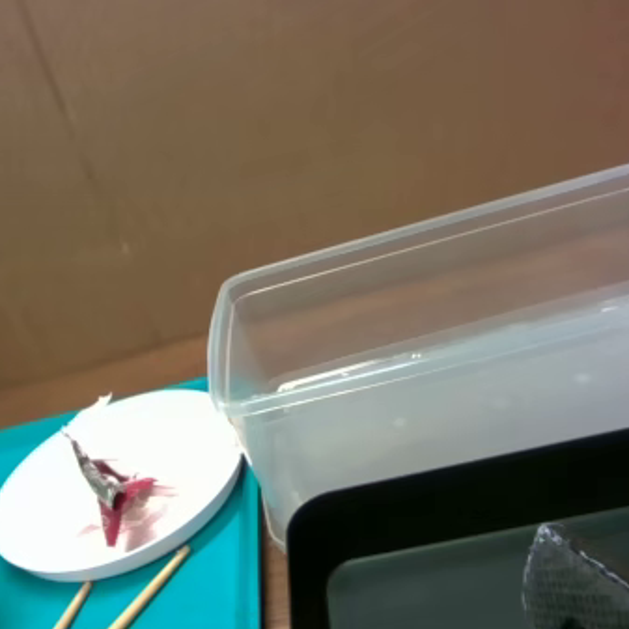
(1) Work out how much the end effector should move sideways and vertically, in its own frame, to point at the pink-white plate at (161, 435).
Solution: left: 5.7 centimetres, down: 18.9 centimetres
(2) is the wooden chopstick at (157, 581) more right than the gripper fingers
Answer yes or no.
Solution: no
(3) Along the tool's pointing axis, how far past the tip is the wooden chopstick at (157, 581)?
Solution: around 17.7 centimetres
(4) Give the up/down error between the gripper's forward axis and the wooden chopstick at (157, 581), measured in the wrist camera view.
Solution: down: 19.5 centimetres
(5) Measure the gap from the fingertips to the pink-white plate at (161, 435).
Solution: around 37.0 centimetres
